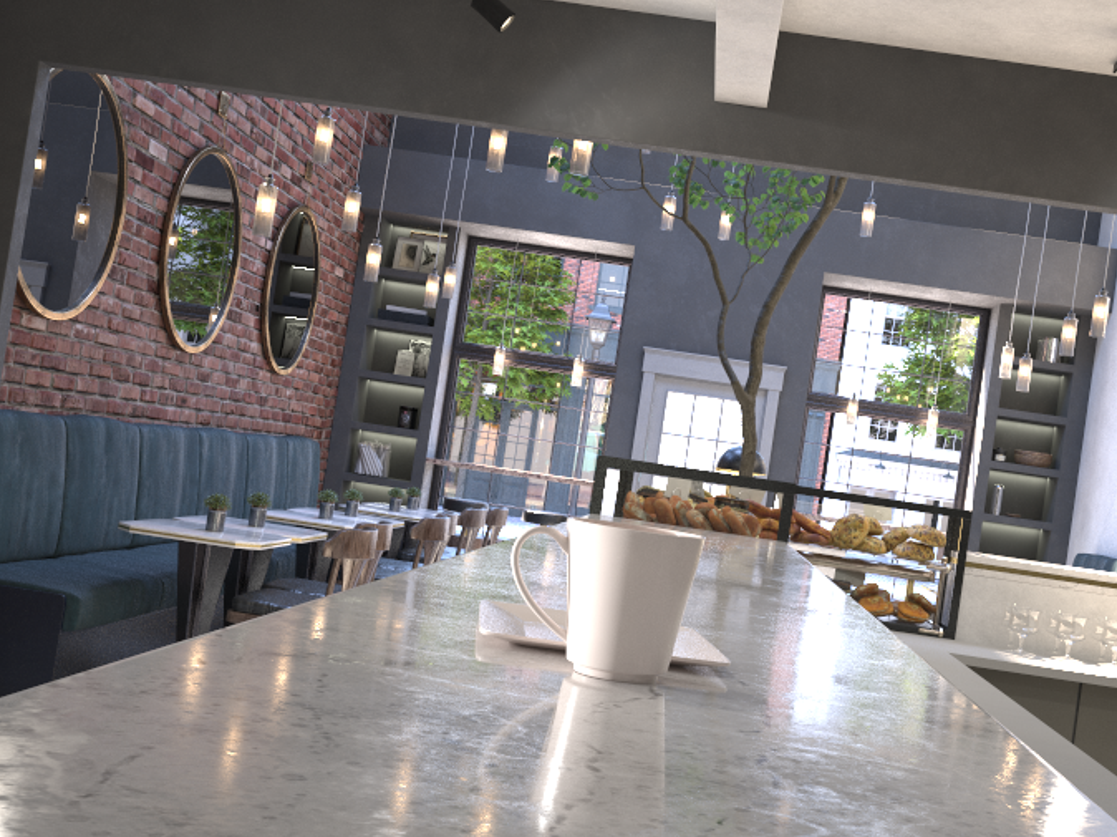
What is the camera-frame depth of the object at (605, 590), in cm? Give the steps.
Edges: (478, 629), (705, 640)
Real size parallel to the image plane ≈ 16.2 cm
Size in the image = √((705 - 478)² + (640 - 629)²) = 227 px
Focal length ≈ 1470 px
Depth = focal length × real size / size in the image = 1470 × 16.2 / 227 = 104.9 cm
